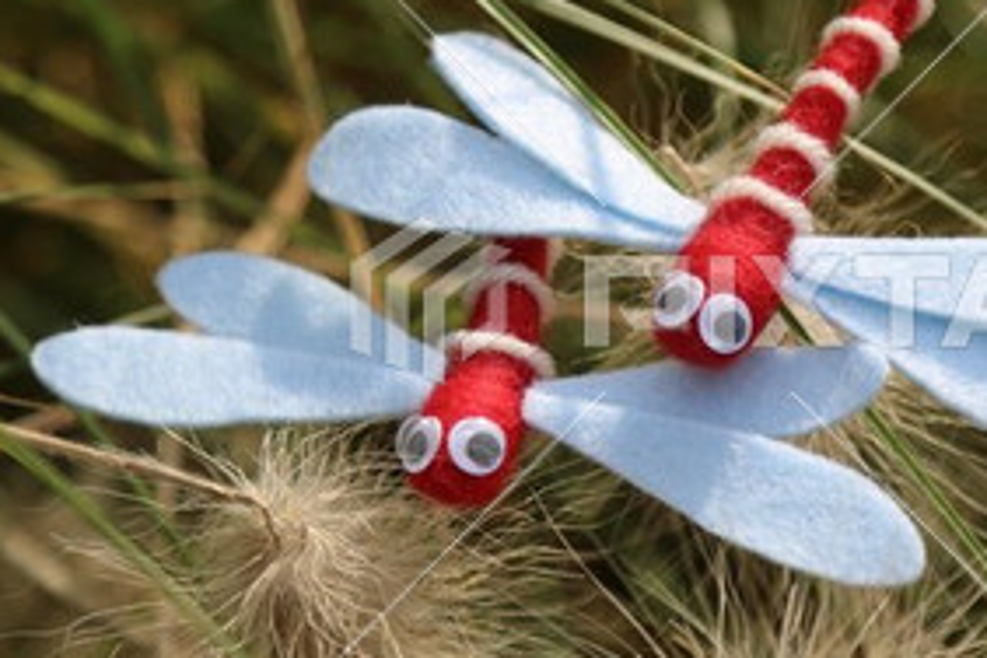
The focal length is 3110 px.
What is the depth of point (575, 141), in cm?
38.5
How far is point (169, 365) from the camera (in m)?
0.375
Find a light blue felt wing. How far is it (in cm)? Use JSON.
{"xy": [747, 488], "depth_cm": 36.6}
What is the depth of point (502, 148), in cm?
38.5
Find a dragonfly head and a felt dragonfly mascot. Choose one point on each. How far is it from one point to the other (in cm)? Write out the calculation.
Dragonfly head: at (463, 439), depth ~ 36.9 cm
Felt dragonfly mascot: at (509, 393), depth ~ 37.5 cm
Offset across the image ~ 0.7 cm
Depth offset = 37.5 - 36.9 = 0.6 cm
Straight-line distance = sqrt(offset across the image**2 + depth offset**2) = sqrt(0.7**2 + 0.6**2) = 0.9 cm
